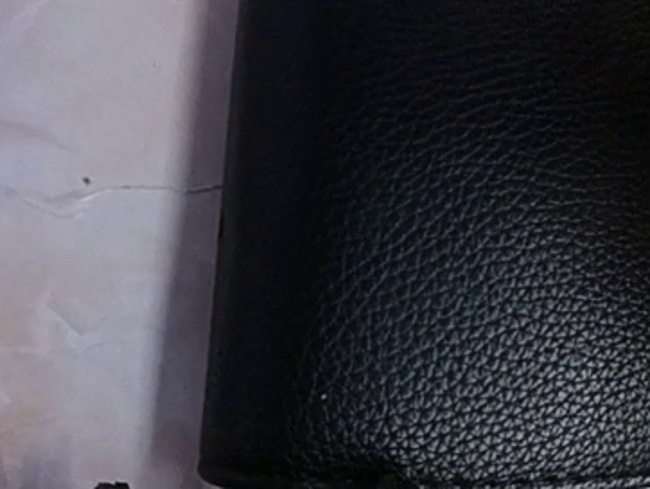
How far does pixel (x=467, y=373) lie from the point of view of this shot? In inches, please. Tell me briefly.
It's 4.1 inches away.
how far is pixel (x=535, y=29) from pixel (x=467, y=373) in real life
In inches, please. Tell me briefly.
2.7 inches or so.
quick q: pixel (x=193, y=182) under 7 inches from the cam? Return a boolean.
True
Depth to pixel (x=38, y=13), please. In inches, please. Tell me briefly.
Roughly 4.6 inches.
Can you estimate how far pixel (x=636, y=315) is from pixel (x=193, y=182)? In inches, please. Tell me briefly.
Approximately 3.6 inches.
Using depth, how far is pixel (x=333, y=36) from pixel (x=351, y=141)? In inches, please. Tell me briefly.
~0.8 inches
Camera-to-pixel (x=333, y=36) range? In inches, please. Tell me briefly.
Looks like 4.3 inches.
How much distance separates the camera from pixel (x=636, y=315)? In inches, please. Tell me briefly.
Roughly 4.4 inches.
